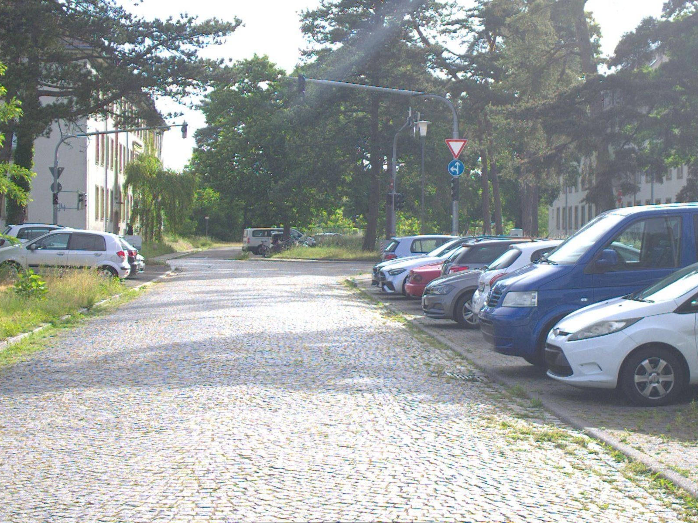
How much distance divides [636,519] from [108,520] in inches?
118

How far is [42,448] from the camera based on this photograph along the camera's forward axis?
10.6 metres

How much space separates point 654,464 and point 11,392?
667 centimetres

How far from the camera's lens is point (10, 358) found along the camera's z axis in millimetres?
18570

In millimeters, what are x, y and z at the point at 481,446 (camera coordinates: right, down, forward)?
(984, 1368, 11113)

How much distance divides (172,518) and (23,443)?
328 cm

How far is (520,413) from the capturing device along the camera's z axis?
13.8 meters

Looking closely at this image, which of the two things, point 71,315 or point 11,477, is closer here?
point 11,477

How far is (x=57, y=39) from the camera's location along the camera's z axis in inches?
2385

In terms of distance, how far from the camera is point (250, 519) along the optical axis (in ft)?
25.6

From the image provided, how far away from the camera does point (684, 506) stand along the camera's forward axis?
926 cm

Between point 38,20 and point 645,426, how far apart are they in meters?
54.3

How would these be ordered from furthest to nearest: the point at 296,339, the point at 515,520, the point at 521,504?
the point at 296,339 > the point at 521,504 > the point at 515,520

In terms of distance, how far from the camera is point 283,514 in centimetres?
801

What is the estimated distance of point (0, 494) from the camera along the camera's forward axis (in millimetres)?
8732

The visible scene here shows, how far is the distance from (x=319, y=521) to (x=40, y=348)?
13.0 m

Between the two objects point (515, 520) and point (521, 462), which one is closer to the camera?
point (515, 520)

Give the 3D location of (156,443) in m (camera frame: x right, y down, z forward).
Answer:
(-1.39, 1.30, 10.79)

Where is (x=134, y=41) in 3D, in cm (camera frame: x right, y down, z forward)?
(-815, -833, 5671)

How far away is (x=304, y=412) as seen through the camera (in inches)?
510

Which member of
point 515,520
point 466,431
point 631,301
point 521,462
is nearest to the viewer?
point 515,520

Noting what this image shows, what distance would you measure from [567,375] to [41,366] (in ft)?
20.7

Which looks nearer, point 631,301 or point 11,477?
point 11,477
